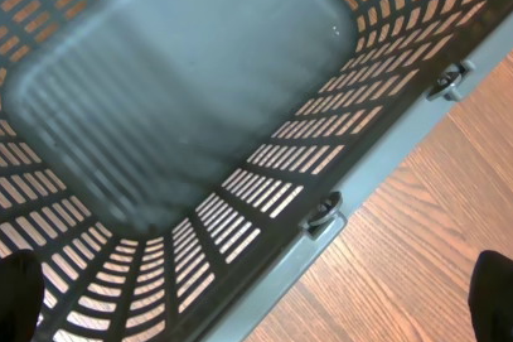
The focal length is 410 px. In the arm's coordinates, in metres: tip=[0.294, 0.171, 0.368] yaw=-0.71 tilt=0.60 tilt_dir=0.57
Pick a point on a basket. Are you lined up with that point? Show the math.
Basket: pixel (154, 72)
Spot straight below the gripper: (184, 196)
Offset right in the picture ~ -0.036 m
Offset up in the picture ~ 0.134 m
Picture right, in the arm's axes = (cos(yaw), sin(yaw)) = (cos(-0.71), sin(-0.71)) = (0.758, -0.652)
Picture up, in the arm's axes = (-sin(yaw), cos(yaw)) = (0.652, 0.758)
Move = offset right * picture right + offset up * picture up = -0.036 * (0.758, -0.652) + 0.134 * (0.652, 0.758) = (0.060, 0.125) m
New position = tip + move = (0.294, 0.171) + (0.060, 0.125) = (0.354, 0.296) m
Distance to move = sqrt(0.060**2 + 0.125**2) = 0.139 m
Lined up (within 0.02 m)? 0.139 >= 0.02, so no
